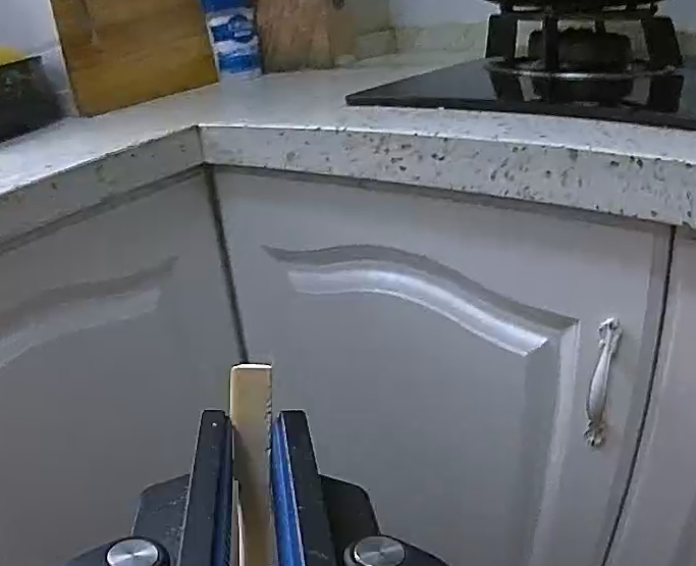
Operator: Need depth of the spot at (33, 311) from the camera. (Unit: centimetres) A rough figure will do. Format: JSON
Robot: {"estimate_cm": 51}
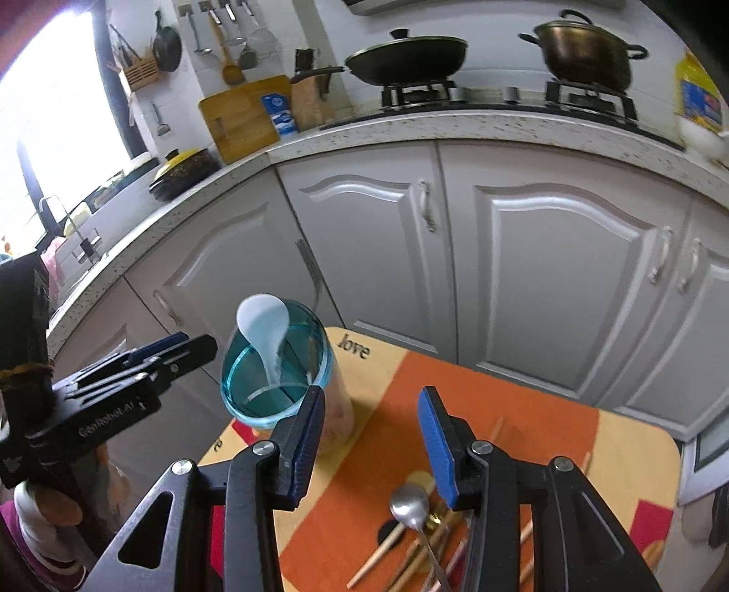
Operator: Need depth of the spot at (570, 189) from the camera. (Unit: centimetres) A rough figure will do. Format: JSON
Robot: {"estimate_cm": 31}
